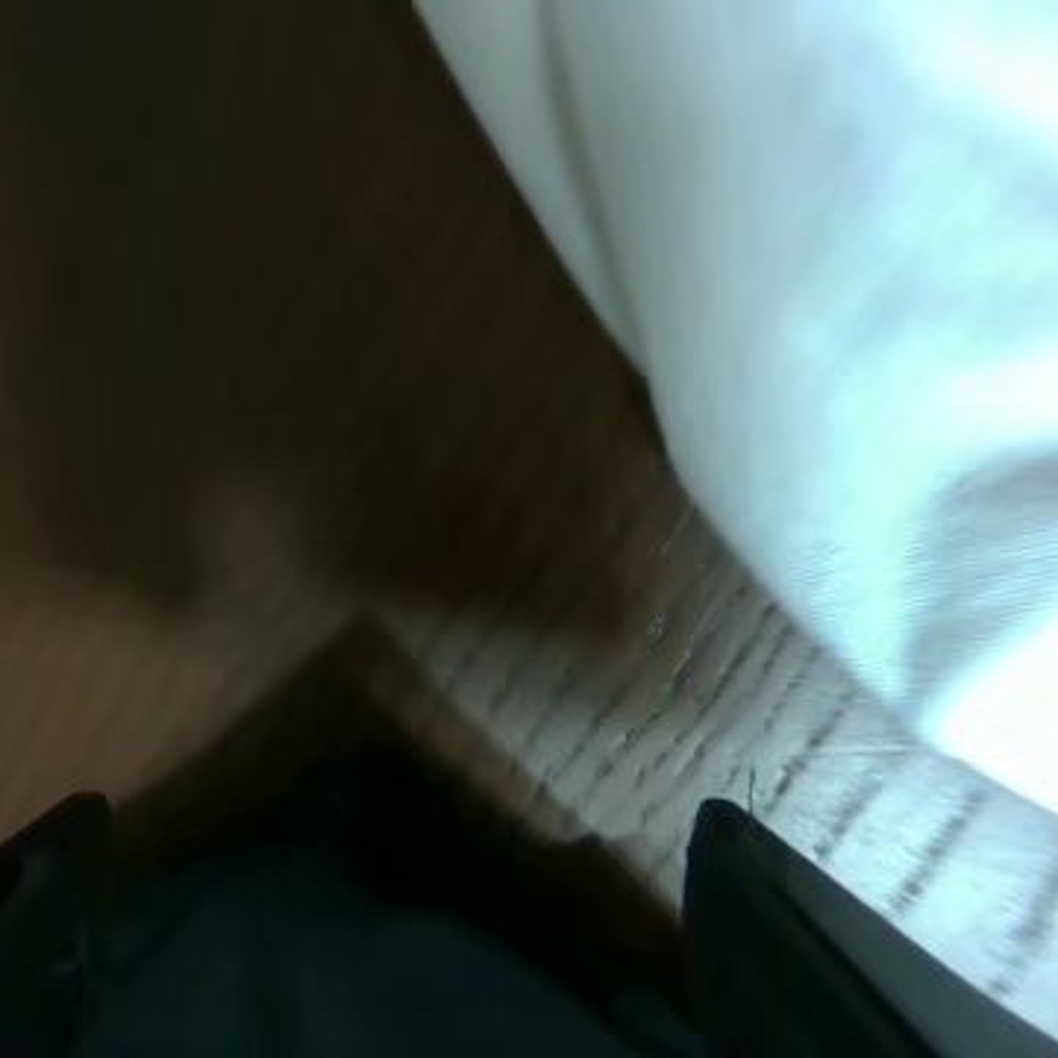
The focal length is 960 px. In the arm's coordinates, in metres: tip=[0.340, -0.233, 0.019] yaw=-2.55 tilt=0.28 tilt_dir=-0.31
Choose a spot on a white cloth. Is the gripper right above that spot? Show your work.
White cloth: at (950, 224)
Going straight down, the gripper lands at: (438, 760)
Offset right in the picture ≈ 0.049 m
Offset up in the picture ≈ 0.064 m
Picture right, in the arm's axes = (cos(yaw), sin(yaw)) = (cos(-2.55), sin(-2.55)) = (-0.830, -0.558)
Picture up, in the arm's axes = (-sin(yaw), cos(yaw)) = (0.558, -0.830)
Move = offset right × picture right + offset up × picture up = 0.049 × (-0.830, -0.558) + 0.064 × (0.558, -0.830) = (-0.005, -0.080) m
New position = tip + move = (0.340, -0.233) + (-0.005, -0.080) = (0.335, -0.313) m
Length of the move = √((-0.005)² + (-0.080)²) = 0.080 m
Lined up (within 0.02 m)? 0.080 ≥ 0.02, so no
